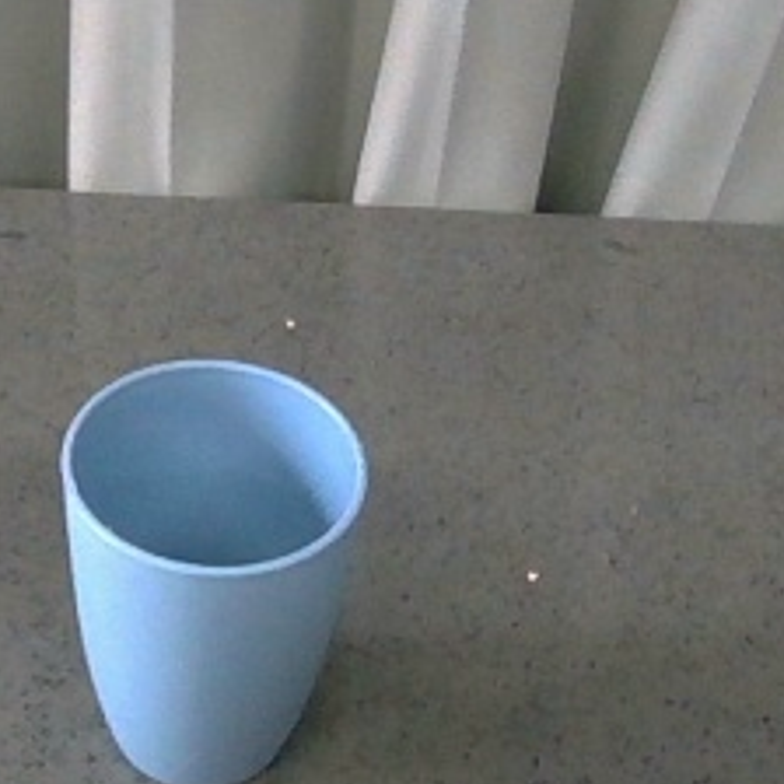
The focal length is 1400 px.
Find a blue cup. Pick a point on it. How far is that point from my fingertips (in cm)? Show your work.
Where the fingertips would meet: pixel (309, 507), depth ≈ 10.2 cm
Blue cup: pixel (215, 474), depth ≈ 40.9 cm
Ahead = object depth - fingertip depth = 40.9 - 10.2 = 30.7 cm
Right of the fingertips ≈ -0.1 cm
Down from the fingertips ≈ 5.5 cm
Straight-line distance = √(ahead² + right² + down²) = √(30.7² + (-0.1)² + 5.5²) = 31.2 cm
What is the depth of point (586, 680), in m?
0.431
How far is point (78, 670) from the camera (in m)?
0.432
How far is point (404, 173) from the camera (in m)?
0.656
